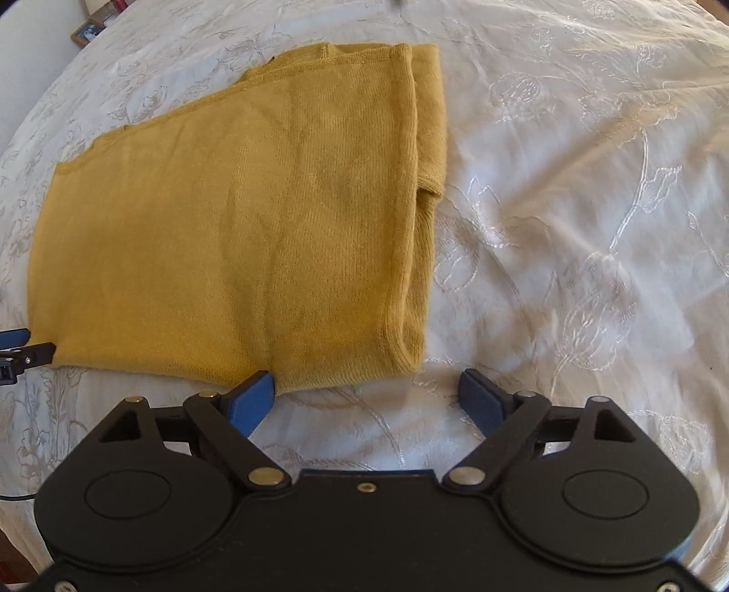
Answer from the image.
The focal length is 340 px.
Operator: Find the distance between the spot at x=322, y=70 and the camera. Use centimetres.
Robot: ~21.0 centimetres
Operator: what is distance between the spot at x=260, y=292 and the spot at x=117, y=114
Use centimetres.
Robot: ~37.0 centimetres
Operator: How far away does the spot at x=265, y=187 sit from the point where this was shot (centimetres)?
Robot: ~18.4 centimetres
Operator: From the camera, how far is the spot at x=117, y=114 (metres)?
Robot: ~0.282 metres
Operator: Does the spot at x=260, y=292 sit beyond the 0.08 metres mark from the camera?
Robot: yes
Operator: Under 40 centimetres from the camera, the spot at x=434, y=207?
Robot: yes
